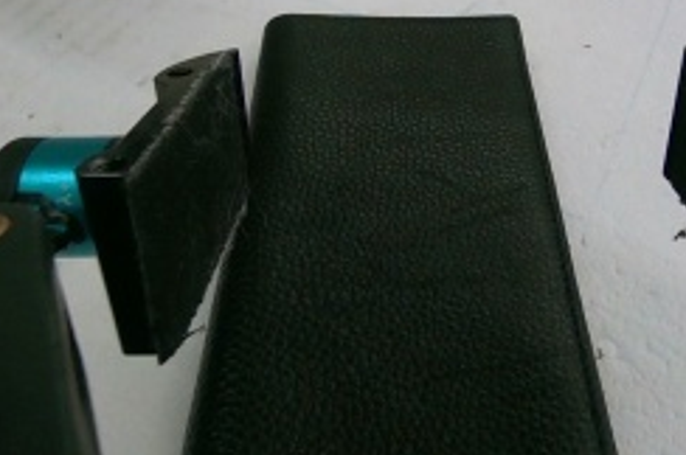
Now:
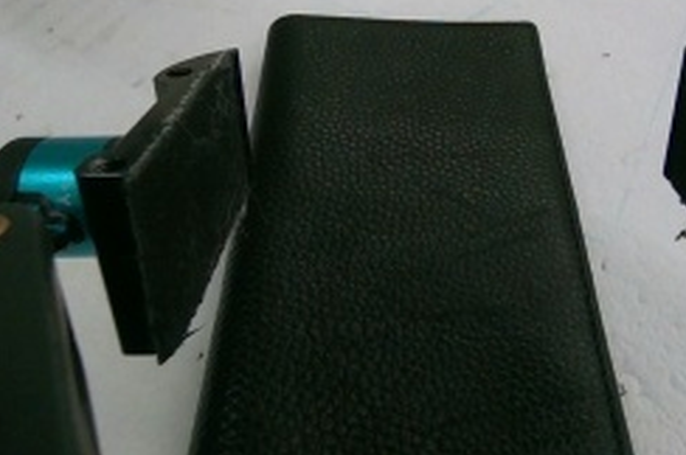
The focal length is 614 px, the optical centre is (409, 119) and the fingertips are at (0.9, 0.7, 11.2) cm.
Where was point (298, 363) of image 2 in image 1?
[290, 328]
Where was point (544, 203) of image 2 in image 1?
[522, 180]
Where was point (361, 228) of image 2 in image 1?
[350, 207]
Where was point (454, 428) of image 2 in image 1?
[436, 384]
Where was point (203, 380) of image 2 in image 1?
[201, 361]
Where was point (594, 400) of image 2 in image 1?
[568, 357]
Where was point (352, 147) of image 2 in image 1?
[342, 133]
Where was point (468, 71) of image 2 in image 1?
[452, 62]
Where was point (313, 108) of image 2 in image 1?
[305, 98]
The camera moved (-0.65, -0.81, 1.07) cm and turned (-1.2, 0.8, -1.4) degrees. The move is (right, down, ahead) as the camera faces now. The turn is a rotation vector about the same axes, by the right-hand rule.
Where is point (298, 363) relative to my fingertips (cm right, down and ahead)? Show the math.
Same point in image 1: (290, 328)
Lens distortion: small
Without the rotation = (290, 328) rotated by (1.2, -0.8, 1.4) degrees = (277, 311)
Shift in y = 311 − 363 = -52 px
Pixels from centre = 311 − 119 = 192 px
Depth = (focal length × move down − pixels from centre × move ahead) ÷ shift = (614 × (-0.81) − 192 × 1.07) ÷ (-52) = (-497.34 − 205.44) ÷ (-52) = -702.78 ÷ (-52) = 13.5 cm
Right of the camera = (x − centre x) × depth ÷ focal length = (298 − 409) × 13.5 ÷ 614 = -2.4 cm
Down from the camera = (y − centre y) × depth ÷ focal length = (363 − 119) × 13.5 ÷ 614 = 5.4 cm
From the fingertips = (right, down, depth) − fingertips = (-2.4, 5.4, 13.5) − (0.9, 0.7, 11.2) = (-3.3, 4.7, 2.3) cm
Would closing now pinch that exact spot? no
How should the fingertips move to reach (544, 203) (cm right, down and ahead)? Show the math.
Same point in image 1: (522, 180)
Lens distortion: small
Without the rotation = (522, 180) rotated by (1.2, -0.8, 1.4) degrees = (512, 170)
Shift in y = 170 − 203 = -33 px
Pixels from centre = 170 − 119 = 51 px
Depth = (focal length × move down − pixels from centre × move ahead) ÷ shift = (614 × (-0.81) − 51 × 1.07) ÷ (-33) = (-497.34 − 54.57) ÷ (-33) = -551.91 ÷ (-33) = 16.7 cm
Right of the camera = (x − centre x) × depth ÷ focal length = (544 − 409) × 16.7 ÷ 614 = 3.7 cm
Down from the camera = (y − centre y) × depth ÷ focal length = (203 − 119) × 16.7 ÷ 614 = 2.3 cm
From the fingertips = (right, down, depth) − fingertips = (3.7, 2.3, 16.7) − (0.9, 0.7, 11.2) = (2.8, 1.6, 5.5) cm
Would closing now pinch that exact spot? no
